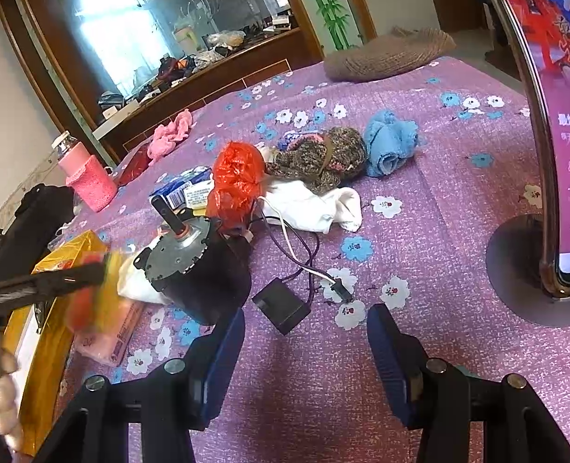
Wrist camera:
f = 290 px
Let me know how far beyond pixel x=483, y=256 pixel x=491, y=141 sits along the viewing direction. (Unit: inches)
2.2 inches
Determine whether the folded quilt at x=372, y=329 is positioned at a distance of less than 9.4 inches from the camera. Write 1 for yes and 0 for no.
I'd need a view that shows the folded quilt, and this one doesn't.
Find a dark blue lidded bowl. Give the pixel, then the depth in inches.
I'd need a view that shows the dark blue lidded bowl, and this one doesn't.
